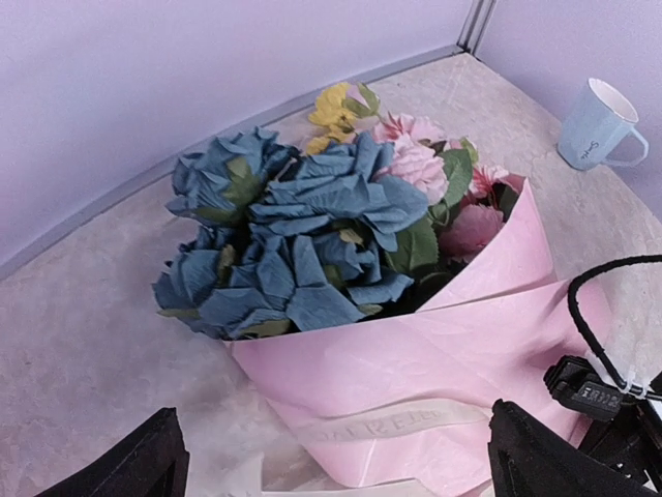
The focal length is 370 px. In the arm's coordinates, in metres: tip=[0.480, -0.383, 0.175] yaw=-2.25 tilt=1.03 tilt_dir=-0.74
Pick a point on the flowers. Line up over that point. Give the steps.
Flowers: at (300, 233)
Going straight down, the gripper lands at: (314, 445)
Error right in the image: about -0.012 m
Error up in the image: about 0.111 m
Image right, in the arm's axes = (cos(yaw), sin(yaw)) = (cos(-2.25), sin(-2.25)) = (-0.628, -0.778)
Image up, in the arm's axes = (-sin(yaw), cos(yaw)) = (0.778, -0.628)
Move = error right * image right + error up * image up = -0.012 * (-0.628, -0.778) + 0.111 * (0.778, -0.628) = (0.094, -0.060) m
New position = tip + move = (0.480, -0.383) + (0.094, -0.060) = (0.574, -0.443) m
Length of the move = sqrt(0.094^2 + (-0.060)^2) = 0.112 m
Already lined up (within 0.02 m)? 0.112 >= 0.02, so no
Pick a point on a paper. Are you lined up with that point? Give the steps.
Paper: at (414, 362)
Going straight down, the gripper lands at: (314, 445)
Error right in the image: about 0.057 m
Error up in the image: about 0.046 m
Image right, in the arm's axes = (cos(yaw), sin(yaw)) = (cos(-2.25), sin(-2.25)) = (-0.628, -0.778)
Image up, in the arm's axes = (-sin(yaw), cos(yaw)) = (0.778, -0.628)
Move = error right * image right + error up * image up = 0.057 * (-0.628, -0.778) + 0.046 * (0.778, -0.628) = (0.000, -0.073) m
New position = tip + move = (0.480, -0.383) + (0.000, -0.073) = (0.480, -0.456) m
Length of the move = sqrt(0.000^2 + (-0.073)^2) = 0.073 m
Lined up (within 0.02 m)? 0.073 >= 0.02, so no
